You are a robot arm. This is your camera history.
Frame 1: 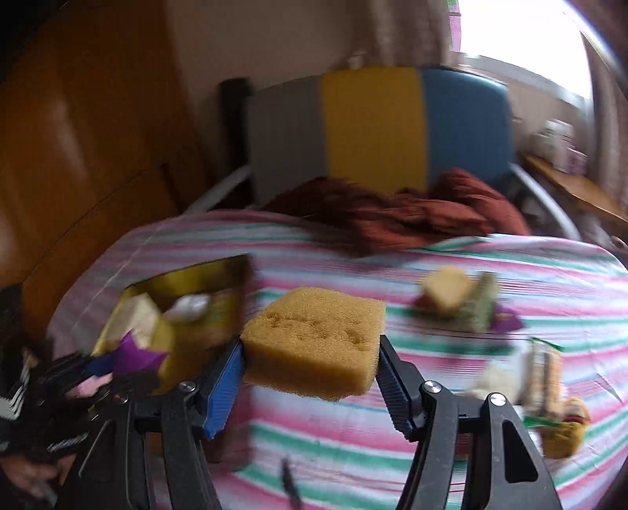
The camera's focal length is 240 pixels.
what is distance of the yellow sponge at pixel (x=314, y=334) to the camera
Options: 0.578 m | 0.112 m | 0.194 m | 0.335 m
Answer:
0.112 m
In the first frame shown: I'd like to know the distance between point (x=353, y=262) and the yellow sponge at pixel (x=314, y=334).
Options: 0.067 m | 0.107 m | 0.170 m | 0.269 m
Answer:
0.269 m
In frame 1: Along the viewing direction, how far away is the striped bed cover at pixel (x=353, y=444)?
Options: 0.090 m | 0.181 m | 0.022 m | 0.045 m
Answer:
0.181 m
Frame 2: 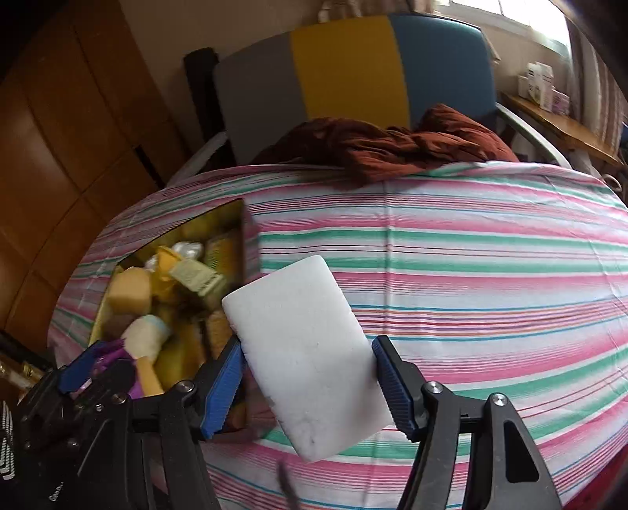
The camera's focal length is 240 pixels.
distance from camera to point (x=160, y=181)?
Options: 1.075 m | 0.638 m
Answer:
1.075 m
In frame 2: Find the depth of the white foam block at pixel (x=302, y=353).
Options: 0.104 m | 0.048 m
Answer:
0.104 m
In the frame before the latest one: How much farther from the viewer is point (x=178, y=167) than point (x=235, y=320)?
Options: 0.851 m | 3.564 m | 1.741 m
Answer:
0.851 m
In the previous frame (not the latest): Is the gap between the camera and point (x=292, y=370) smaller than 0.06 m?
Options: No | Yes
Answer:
No
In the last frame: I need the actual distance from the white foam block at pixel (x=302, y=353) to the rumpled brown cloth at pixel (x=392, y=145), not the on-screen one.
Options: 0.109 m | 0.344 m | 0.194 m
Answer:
0.344 m
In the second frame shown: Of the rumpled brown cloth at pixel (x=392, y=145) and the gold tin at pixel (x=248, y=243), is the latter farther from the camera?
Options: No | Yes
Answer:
No
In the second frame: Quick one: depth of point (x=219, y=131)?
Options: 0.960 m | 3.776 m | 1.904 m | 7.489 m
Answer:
0.960 m
